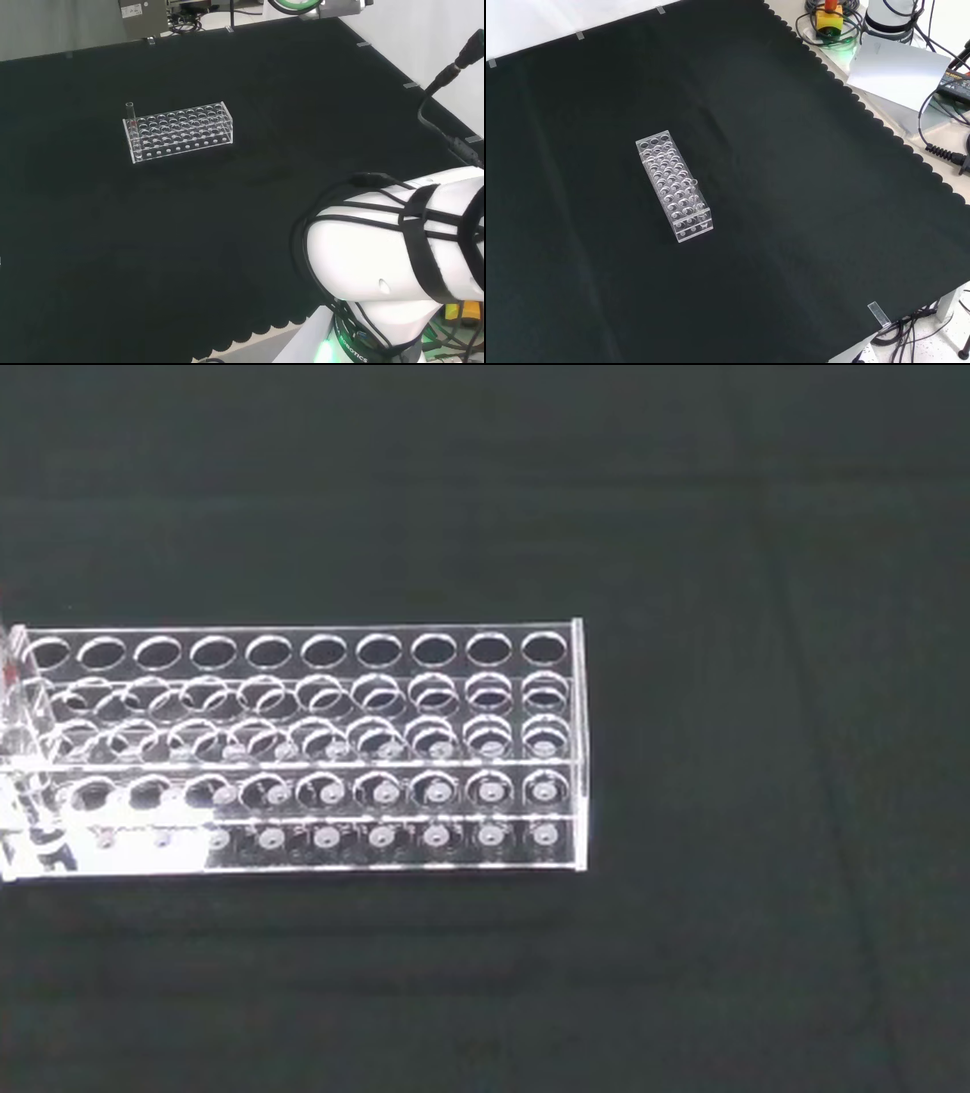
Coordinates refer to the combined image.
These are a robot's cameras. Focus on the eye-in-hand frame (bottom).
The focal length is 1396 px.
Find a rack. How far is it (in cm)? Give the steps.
Pixel: (310, 843)
Edges: (272, 871), (277, 629)
Apparent size = sqrt((277 - 272)^2 + (871 - 629)^2) = 242 px
Actual size: about 10.4 cm
Distance from the camera = focal length * actual size / apparent size = 1396 * 10.4 / 242 = 60.0 cm
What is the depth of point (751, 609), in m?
0.729
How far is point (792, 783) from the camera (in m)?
0.641
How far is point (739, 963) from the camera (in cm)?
57.1
